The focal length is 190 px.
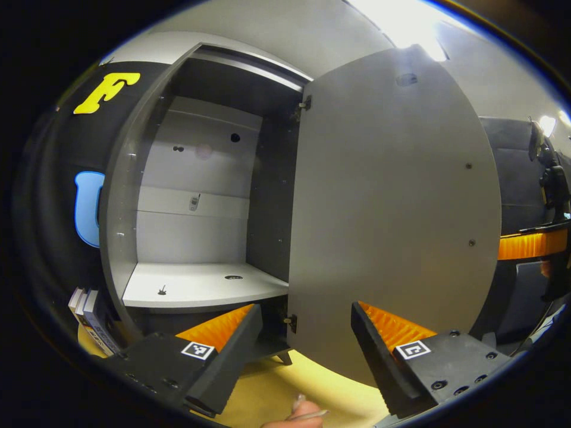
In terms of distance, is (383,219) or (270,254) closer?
(383,219)

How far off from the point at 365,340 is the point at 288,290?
0.320 meters

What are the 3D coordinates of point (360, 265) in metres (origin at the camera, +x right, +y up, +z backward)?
(0.112, -0.089, -0.263)

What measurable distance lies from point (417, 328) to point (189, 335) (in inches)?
5.74

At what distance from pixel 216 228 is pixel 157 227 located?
0.620ft

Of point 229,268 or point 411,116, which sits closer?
point 411,116

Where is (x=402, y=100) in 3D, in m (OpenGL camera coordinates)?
(0.179, 0.210, -0.209)

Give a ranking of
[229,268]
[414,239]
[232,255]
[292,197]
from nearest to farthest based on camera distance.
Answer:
[414,239] < [292,197] < [229,268] < [232,255]

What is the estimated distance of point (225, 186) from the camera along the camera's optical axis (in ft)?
1.926

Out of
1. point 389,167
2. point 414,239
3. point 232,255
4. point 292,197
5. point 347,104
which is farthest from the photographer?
point 232,255

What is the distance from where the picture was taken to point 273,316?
43.7cm

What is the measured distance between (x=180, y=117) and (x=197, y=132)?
9.3 centimetres

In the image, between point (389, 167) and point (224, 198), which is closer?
point (389, 167)

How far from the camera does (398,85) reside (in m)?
0.209

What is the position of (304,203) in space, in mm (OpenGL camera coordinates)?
(38, 25, -375)

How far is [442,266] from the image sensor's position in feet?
0.533

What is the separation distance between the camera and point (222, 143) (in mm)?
575

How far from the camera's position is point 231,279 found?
1.398ft

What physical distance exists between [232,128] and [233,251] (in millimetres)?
479

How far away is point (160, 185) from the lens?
1.542 feet

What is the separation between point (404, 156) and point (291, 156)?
0.289 m

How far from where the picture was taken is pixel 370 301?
236mm

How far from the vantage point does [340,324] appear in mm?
273
